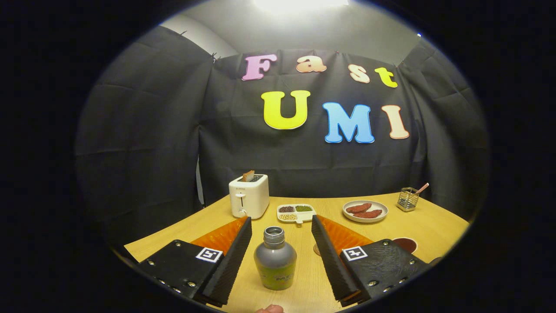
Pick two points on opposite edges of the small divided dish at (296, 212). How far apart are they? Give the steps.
Physical size ≈ 15.8 cm
Edge pixels: (276, 214), (316, 214)
Size in pixels = 316 - 276 = 40 px
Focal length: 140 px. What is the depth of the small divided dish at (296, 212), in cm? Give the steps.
Distance = focal length × physical size / size in pixels = 140 × 15.8 / 40 = 55.3 cm
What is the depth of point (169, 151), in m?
0.646
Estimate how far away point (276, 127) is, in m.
0.840
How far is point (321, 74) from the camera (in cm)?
81.3
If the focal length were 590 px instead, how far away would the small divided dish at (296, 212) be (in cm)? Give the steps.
Distance = focal length × physical size / size in pixels = 590 × 15.8 / 40 = 233.1 cm
